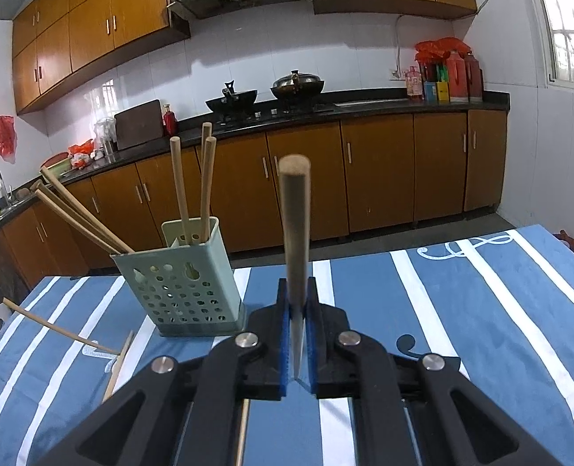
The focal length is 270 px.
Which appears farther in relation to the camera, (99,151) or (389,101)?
(99,151)

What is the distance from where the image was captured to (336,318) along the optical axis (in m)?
0.093

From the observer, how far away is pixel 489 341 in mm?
234

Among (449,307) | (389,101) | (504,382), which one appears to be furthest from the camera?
(389,101)

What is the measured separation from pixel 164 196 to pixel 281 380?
1531 mm

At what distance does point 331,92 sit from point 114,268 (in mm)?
1963

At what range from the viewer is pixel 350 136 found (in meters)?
1.296

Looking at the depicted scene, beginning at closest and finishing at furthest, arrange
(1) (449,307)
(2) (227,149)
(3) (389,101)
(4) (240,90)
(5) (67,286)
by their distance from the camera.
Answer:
(1) (449,307), (5) (67,286), (2) (227,149), (3) (389,101), (4) (240,90)

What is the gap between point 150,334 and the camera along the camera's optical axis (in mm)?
341

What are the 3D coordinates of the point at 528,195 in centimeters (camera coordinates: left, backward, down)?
(-148.9, -117.5, -21.3)

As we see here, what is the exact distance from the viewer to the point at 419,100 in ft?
4.811

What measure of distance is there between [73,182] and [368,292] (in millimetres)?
1833

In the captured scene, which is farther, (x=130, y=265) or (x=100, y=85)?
(x=100, y=85)

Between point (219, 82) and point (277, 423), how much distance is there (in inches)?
75.30

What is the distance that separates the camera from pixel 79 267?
5.059ft

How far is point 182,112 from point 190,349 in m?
1.827

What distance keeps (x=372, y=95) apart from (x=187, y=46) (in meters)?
1.359

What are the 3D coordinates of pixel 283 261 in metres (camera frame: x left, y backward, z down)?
(0.023, -1.532, 0.161)

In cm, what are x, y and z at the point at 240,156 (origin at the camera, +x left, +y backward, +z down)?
(23.6, -133.1, -38.8)

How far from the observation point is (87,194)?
4.526ft

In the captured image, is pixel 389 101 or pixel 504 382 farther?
pixel 389 101

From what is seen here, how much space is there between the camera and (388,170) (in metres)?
1.382

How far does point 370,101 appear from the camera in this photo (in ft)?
5.296
